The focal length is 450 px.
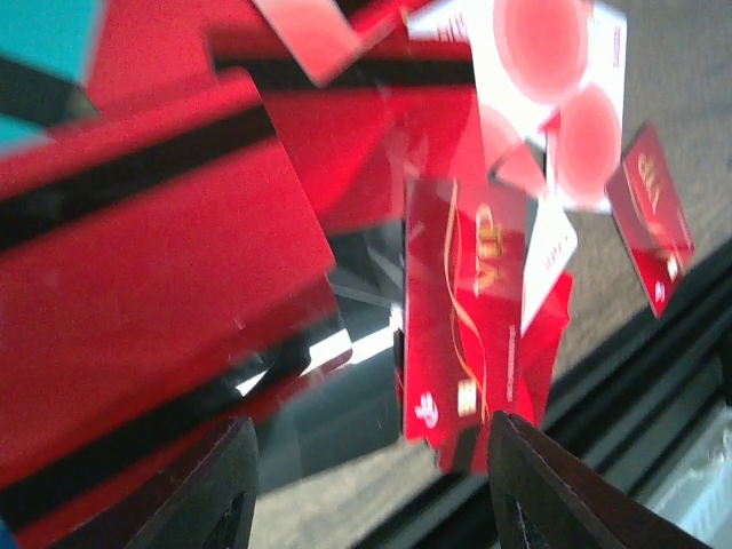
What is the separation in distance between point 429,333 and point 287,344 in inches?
1.94

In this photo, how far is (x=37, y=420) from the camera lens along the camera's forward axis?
0.09m

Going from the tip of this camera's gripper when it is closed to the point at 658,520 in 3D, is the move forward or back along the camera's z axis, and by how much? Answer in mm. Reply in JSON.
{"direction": "back", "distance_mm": 41}

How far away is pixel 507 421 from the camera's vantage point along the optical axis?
0.09m

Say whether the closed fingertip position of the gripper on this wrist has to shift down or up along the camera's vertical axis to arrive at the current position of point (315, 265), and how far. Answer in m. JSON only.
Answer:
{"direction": "up", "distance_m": 0.038}

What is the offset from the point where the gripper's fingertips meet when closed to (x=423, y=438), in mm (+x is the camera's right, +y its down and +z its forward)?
(17, 20, 57)

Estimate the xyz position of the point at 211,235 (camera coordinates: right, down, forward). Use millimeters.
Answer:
(-39, -11, 108)

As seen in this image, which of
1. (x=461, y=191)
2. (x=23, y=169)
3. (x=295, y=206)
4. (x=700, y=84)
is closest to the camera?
(x=23, y=169)

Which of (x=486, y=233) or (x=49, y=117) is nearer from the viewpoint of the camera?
(x=49, y=117)

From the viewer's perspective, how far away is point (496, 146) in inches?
6.23

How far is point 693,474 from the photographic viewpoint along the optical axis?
0.26 m

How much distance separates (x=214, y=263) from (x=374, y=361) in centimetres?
5.6

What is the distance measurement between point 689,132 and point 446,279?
7.47 inches

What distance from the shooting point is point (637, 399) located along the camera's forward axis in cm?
22.9

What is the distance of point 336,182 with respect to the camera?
0.412 ft

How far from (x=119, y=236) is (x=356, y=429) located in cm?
8.4

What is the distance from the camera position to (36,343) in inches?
3.59

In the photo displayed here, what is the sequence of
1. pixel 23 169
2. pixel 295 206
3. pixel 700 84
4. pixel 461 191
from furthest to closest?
pixel 700 84 > pixel 461 191 > pixel 295 206 > pixel 23 169

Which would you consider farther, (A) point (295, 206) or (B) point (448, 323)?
(B) point (448, 323)

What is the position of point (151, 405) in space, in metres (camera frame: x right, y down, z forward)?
(-0.051, 0.030, 0.104)

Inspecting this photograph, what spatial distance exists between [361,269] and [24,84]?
0.287 ft

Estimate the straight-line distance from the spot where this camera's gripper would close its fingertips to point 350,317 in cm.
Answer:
4.4

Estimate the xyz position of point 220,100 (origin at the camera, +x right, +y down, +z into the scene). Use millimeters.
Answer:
(-36, -43, 108)

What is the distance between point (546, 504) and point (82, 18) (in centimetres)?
12.7

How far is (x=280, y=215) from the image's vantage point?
0.12 meters

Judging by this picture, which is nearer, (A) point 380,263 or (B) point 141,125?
(B) point 141,125

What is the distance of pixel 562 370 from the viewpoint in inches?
7.60
